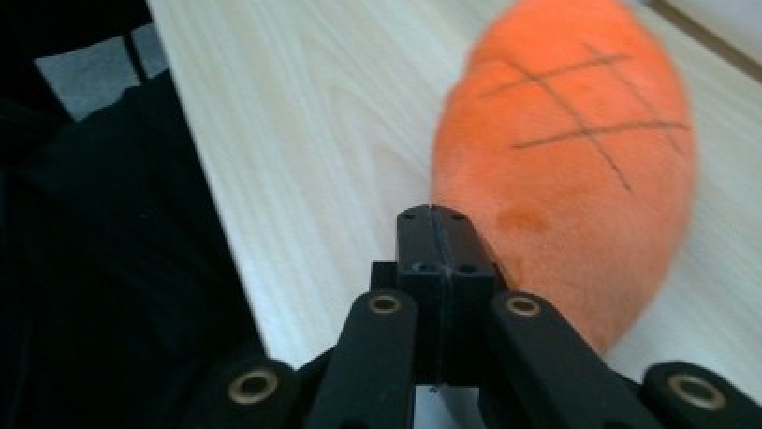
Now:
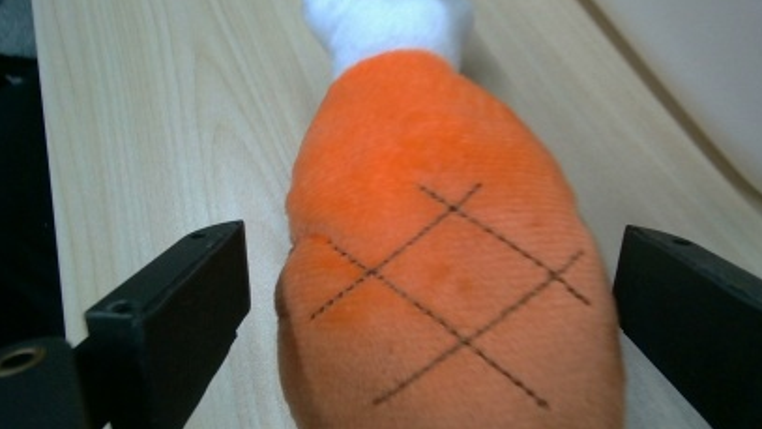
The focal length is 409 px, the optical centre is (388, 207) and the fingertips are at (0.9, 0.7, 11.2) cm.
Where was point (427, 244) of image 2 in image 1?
[579, 72]
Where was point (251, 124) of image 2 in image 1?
[362, 83]
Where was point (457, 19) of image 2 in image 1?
out of view
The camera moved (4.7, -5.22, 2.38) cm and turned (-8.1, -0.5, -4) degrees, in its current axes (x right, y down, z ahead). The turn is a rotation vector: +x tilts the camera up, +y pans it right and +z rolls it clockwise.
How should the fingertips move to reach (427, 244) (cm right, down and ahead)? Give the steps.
Match in image 1: (579, 72)
Lens distortion: small
Without the rotation = (579, 72) rotated by (8.1, 0.5, 4) degrees = (606, 19)
Parallax in y = 19 - 244 = -225 px
Pixels from centre = 19 - 207 = -188 px
Depth = (focal length * move down - pixels from centre * move ahead) / parallax = (409 * (-5.22) - (-188) * 2.38) / (-225) = (-2134.98 - (-447.44)) / (-225) = -1687.54 / (-225) = 7.5 cm
Right of the camera = (x - centre x) * depth / focal length = (427 - 388) * 7.5 / 409 = 0.7 cm
Down from the camera = (y - centre y) * depth / focal length = (244 - 207) * 7.5 / 409 = 0.7 cm
Offset = (right, down, depth) - fingertips = (0.7, 0.7, 7.5) - (0.9, 0.7, 11.2) = (-0.2, 0.0, -3.7) cm
If I closed now, would that point be between the fingertips? maybe
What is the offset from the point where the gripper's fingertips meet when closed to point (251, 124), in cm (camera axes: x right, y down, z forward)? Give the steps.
Match in image 1: (362, 83)
Lens distortion: small
Without the rotation = (362, 83) rotated by (8.1, 0.5, 4) degrees = (376, 15)
Parallax in x = 376 - 251 = 125 px
Pixels from centre = 376 - 388 = -12 px
Depth = (focal length * move right - pixels from centre * move ahead) / parallax = (409 * 4.7 - (-12) * 2.38) / 125 = (1922.3 - (-28.56)) / 125 = 1950.86 / 125 = 15.6 cm
Right of the camera = (x - centre x) * depth / focal length = (251 - 388) * 15.6 / 409 = -5.2 cm
Down from the camera = (y - centre y) * depth / focal length = (124 - 207) * 15.6 / 409 = -3.2 cm
Offset = (right, down, depth) - fingertips = (-5.2, -3.2, 15.6) - (0.9, 0.7, 11.2) = (-6.1, -3.9, 4.4) cm
If I closed now, would that point be between the fingertips? no
